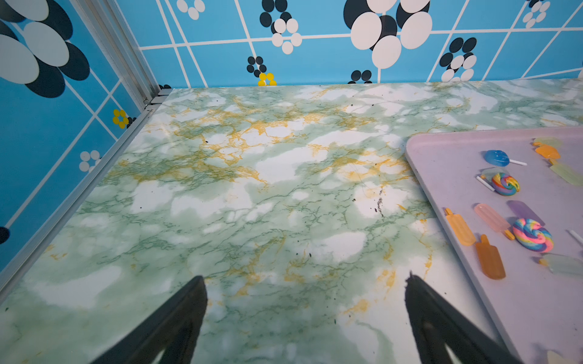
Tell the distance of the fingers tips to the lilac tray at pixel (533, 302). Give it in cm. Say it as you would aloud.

Nineteen centimetres.

